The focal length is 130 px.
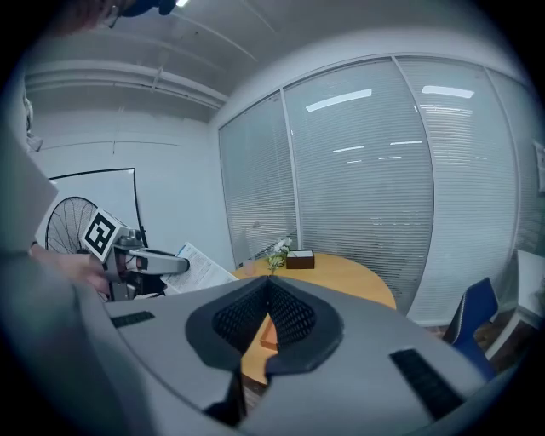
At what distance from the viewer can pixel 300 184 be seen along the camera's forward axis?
1.139m

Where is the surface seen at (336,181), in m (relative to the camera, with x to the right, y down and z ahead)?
(0.533, -0.274, 0.953)

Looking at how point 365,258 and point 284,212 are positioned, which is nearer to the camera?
point 365,258

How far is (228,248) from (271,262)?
117.7 centimetres

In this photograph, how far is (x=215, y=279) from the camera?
0.206m

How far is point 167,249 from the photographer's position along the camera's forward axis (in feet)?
4.312

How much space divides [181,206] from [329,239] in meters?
1.754

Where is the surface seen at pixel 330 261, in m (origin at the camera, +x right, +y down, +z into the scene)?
(0.478, 0.359, 0.937)

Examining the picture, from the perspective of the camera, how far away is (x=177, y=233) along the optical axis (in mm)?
1427

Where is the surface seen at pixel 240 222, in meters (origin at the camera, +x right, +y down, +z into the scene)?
(-0.402, 0.092, 1.697)

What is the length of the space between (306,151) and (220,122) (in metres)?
1.498

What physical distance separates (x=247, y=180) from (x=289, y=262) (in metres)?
1.067

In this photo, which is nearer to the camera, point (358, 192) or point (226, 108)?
point (358, 192)

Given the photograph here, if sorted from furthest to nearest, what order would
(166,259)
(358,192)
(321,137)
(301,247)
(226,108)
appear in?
(226,108), (301,247), (321,137), (358,192), (166,259)

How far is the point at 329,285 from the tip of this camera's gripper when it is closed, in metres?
0.753

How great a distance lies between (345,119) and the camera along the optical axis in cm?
80.5

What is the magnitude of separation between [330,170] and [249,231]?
3.807ft

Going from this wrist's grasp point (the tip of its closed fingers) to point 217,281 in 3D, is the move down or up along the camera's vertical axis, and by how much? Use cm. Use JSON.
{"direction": "down", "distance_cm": 6.4}

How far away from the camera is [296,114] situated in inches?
40.16

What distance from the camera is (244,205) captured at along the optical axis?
160.1 cm

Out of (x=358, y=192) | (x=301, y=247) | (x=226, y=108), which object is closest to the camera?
(x=358, y=192)

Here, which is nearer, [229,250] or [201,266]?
[201,266]

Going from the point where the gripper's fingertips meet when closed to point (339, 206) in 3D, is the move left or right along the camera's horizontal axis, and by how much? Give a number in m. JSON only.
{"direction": "right", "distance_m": 0.567}

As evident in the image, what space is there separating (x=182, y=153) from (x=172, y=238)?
3.788ft

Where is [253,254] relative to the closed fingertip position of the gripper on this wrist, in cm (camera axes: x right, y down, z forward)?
(-22.1, 45.6, 155.1)

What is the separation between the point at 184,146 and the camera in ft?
4.948

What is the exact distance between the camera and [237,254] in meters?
1.868
